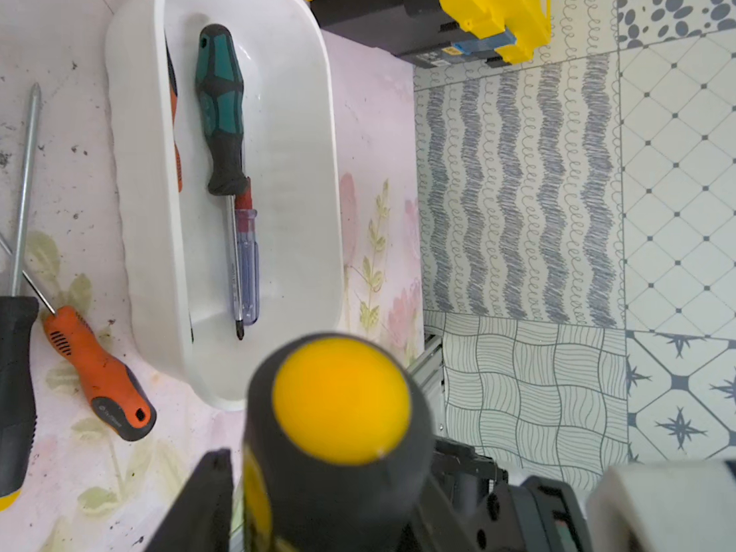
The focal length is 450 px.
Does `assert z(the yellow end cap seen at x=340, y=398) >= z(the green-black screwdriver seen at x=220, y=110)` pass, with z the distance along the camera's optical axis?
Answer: no
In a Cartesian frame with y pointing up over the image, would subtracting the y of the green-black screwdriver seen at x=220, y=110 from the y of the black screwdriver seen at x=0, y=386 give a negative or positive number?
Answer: negative
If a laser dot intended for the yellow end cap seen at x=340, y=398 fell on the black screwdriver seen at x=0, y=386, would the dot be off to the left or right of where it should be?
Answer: left
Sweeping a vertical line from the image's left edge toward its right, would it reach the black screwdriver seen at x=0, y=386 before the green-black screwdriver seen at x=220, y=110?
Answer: yes
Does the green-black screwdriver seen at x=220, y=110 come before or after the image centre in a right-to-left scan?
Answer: after
